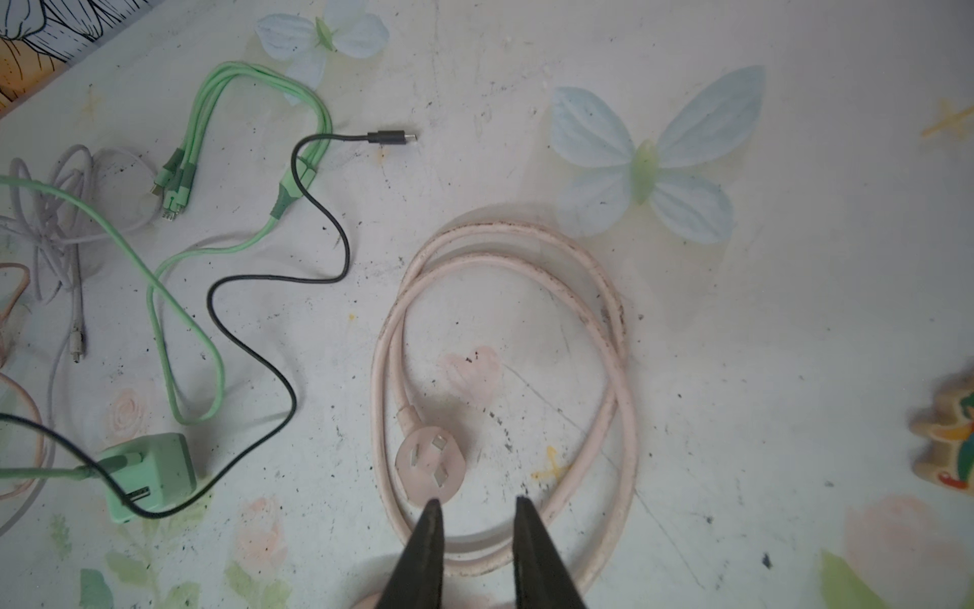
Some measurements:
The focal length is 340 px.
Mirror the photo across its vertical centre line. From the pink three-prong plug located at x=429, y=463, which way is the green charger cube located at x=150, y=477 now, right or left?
Right
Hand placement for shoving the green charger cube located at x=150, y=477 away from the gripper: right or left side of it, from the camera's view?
Right
